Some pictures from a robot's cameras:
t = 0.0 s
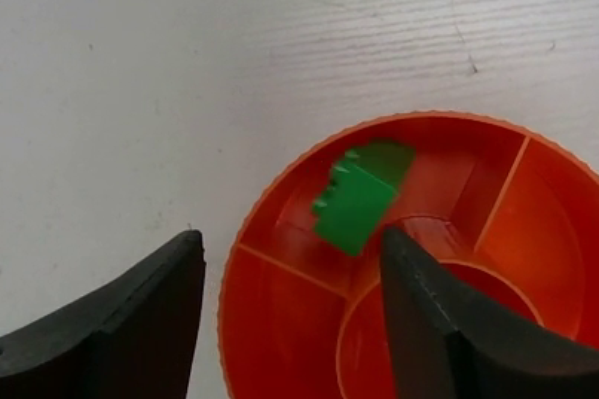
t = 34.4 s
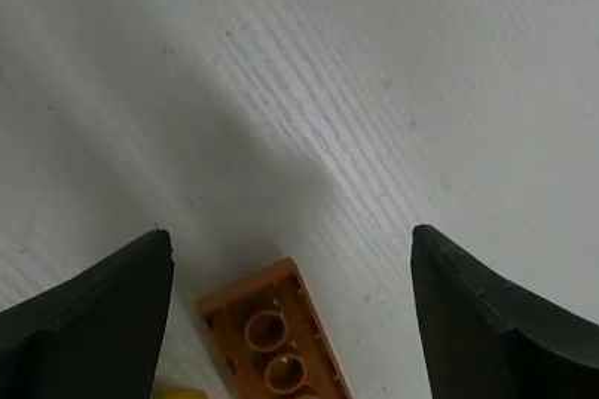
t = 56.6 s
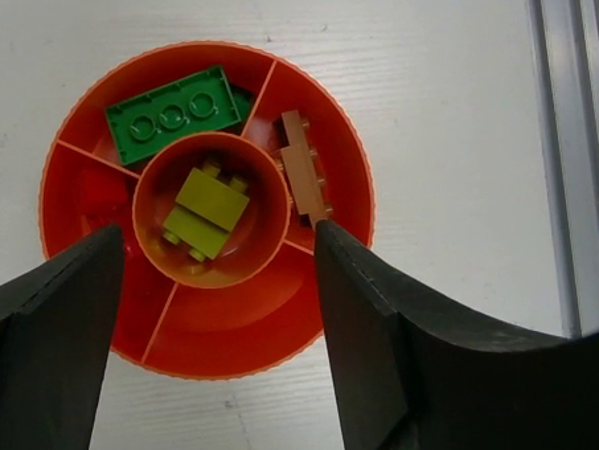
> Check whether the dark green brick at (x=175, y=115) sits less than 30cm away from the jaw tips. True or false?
True
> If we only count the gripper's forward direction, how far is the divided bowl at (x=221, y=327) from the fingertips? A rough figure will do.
3cm
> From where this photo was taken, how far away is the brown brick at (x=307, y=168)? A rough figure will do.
25cm
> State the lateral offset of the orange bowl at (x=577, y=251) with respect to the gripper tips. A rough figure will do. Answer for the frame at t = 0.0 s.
Right: 12cm
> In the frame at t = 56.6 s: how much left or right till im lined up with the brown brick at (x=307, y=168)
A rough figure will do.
Right: 4cm
